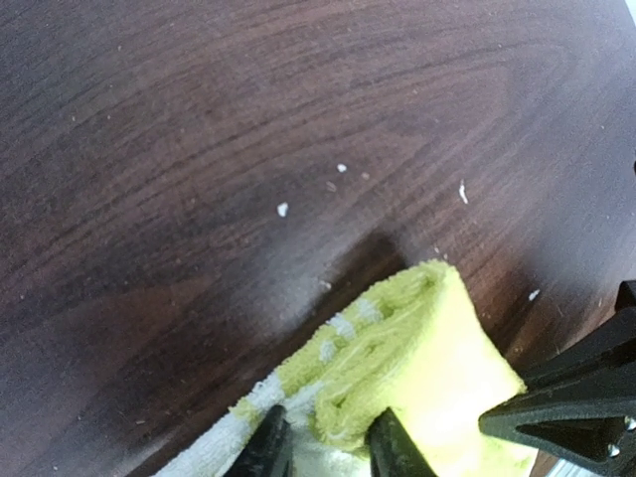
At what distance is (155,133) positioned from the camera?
7.7cm

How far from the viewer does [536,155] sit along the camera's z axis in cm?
13.0

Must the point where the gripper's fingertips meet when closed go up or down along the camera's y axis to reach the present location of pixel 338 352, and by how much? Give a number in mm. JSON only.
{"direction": "up", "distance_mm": 23}

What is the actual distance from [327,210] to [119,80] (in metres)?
0.07

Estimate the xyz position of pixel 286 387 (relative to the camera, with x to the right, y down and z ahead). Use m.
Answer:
(-0.012, 0.041, 0.092)

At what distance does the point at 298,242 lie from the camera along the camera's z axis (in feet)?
0.31

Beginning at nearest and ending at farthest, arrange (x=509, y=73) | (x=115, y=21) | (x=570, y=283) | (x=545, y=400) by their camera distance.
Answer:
(x=115, y=21) < (x=545, y=400) < (x=509, y=73) < (x=570, y=283)

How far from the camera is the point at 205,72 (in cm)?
7.9

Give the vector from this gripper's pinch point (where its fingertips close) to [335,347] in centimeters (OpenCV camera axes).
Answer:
(0.2, -2.4, 0.2)

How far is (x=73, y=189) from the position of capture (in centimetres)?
7.0

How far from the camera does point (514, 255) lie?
12.9cm

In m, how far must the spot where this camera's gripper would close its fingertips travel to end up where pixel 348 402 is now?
0.02

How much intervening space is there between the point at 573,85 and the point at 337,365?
19.8 cm

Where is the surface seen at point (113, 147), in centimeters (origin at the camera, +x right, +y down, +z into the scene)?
(-5.6, -2.6, 7.3)

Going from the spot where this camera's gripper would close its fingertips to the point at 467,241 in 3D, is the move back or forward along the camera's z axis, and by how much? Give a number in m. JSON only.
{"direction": "forward", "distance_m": 0.024}

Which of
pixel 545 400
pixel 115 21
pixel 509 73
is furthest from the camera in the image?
pixel 509 73

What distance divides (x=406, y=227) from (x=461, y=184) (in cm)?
2.9

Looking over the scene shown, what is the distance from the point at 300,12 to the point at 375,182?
60 mm

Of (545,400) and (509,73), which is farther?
(509,73)

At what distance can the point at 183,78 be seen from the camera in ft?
0.25

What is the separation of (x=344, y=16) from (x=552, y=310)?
166 millimetres

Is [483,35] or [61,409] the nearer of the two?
[61,409]

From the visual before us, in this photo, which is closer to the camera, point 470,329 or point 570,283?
point 470,329

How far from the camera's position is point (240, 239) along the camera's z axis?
3.47 inches

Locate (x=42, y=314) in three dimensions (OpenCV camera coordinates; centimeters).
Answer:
(-7.9, 1.8, 6.9)

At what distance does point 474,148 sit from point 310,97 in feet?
0.22

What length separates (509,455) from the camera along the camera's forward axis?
0.12 m
